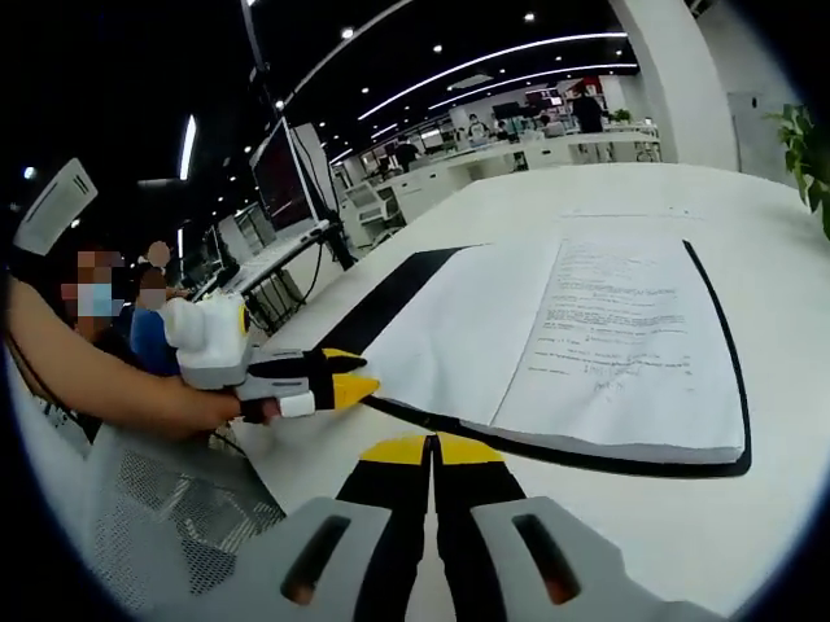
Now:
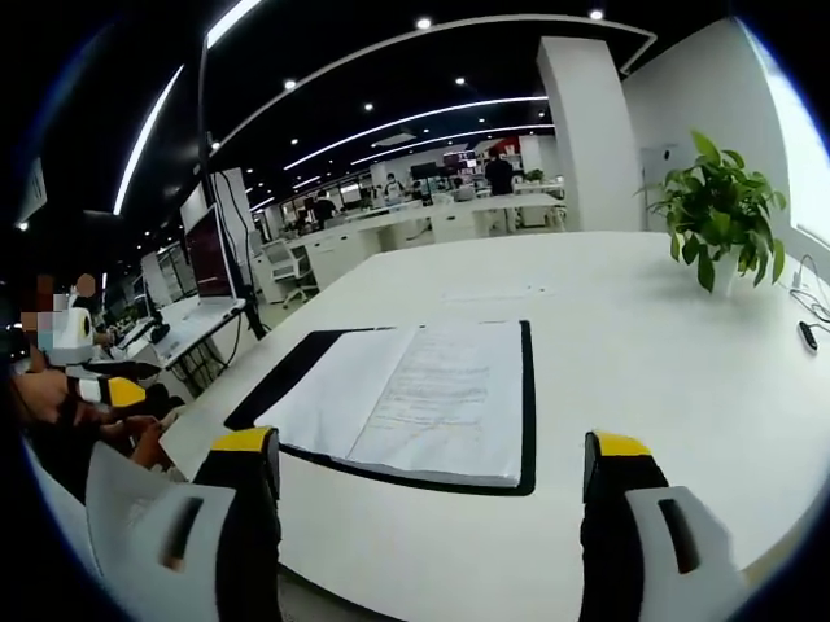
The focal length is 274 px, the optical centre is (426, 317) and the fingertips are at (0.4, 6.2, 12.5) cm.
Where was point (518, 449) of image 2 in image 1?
[738, 404]
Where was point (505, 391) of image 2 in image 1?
[704, 320]
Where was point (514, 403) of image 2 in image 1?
[718, 337]
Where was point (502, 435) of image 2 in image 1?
[720, 383]
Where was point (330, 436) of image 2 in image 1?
[457, 386]
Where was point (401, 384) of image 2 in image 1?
[562, 305]
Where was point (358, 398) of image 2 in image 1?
[499, 327]
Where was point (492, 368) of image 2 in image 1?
[678, 290]
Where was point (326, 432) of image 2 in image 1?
[450, 380]
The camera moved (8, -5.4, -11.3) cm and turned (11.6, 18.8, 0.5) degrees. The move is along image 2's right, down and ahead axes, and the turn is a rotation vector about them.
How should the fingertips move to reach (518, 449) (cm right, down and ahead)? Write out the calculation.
Same point in image 1: (738, 404)
Lens distortion: too large to triangulate
Estimated depth ≈ 23.7 cm
Right of the camera ≈ 9.0 cm
Down from the camera ≈ 12.9 cm
From the fingertips = (right, down, depth) - fingertips = (9.0, 12.9, 23.7) - (0.4, 6.2, 12.5) = (8.6, 6.7, 11.2) cm
Is that point where the fingertips would close? no
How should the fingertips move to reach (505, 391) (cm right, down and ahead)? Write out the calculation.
Same point in image 1: (704, 320)
Lens distortion: too large to triangulate
Estimated depth ≈ 31.5 cm
Right of the camera ≈ 9.6 cm
Down from the camera ≈ 9.0 cm
From the fingertips = (right, down, depth) - fingertips = (9.6, 9.0, 31.5) - (0.4, 6.2, 12.5) = (9.2, 2.8, 19.0) cm
Is that point where the fingertips would close? no
